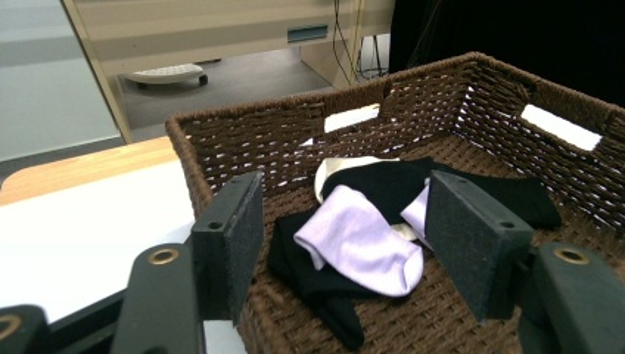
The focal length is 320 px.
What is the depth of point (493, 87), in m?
0.398
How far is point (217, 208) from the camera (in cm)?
8.0
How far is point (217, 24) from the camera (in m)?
1.312
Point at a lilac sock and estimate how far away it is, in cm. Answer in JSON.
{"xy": [348, 238], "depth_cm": 28.7}
